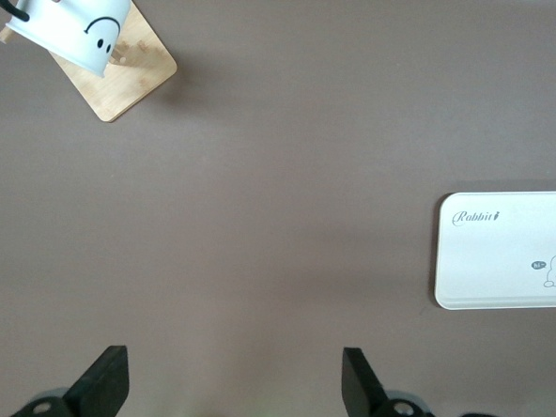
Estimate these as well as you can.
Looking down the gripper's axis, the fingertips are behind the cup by 18.8 centimeters.
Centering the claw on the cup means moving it 15.5 centimeters to the left and 23.0 centimeters up.
